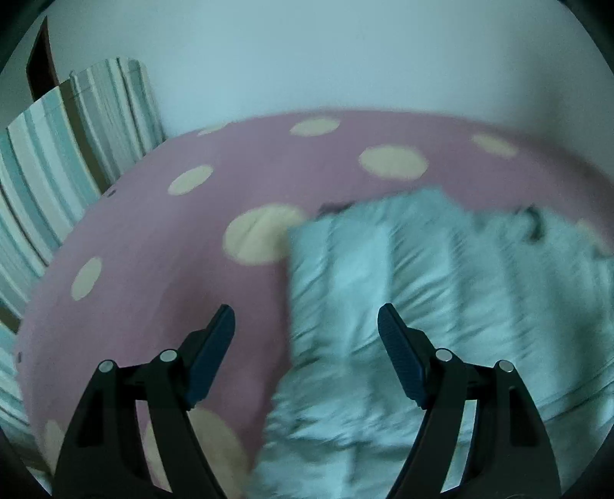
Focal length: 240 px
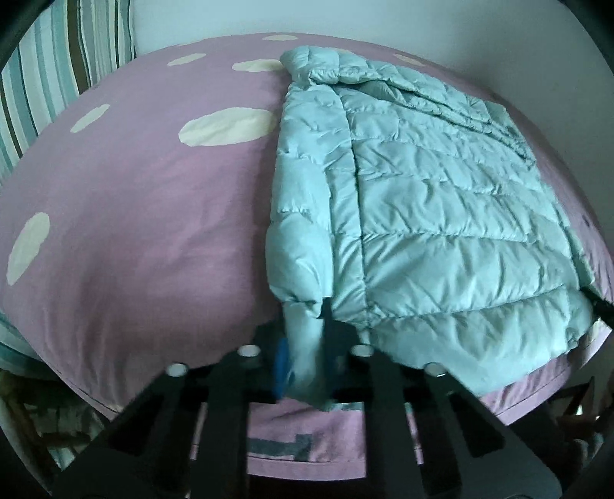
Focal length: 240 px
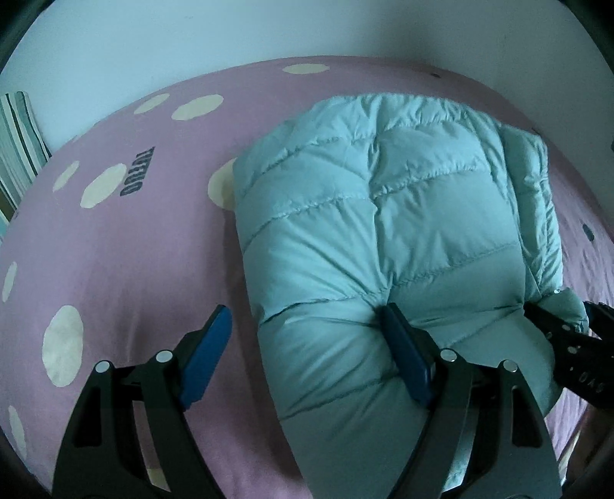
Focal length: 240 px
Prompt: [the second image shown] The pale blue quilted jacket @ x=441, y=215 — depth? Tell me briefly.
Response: Depth: 119 millimetres.

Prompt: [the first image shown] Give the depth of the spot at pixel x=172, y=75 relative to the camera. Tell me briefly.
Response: Roughly 510 millimetres.

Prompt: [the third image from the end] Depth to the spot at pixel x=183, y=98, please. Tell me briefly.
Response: Around 578 millimetres.

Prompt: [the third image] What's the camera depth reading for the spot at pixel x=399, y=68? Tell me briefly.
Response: Around 430 millimetres.

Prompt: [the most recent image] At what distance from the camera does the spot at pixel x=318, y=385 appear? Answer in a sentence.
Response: The spot at pixel x=318, y=385 sits about 86 millimetres away.

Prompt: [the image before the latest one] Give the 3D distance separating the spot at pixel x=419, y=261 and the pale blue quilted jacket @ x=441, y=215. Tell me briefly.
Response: approx 37 millimetres

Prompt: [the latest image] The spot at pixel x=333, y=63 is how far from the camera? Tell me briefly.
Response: Around 419 millimetres.

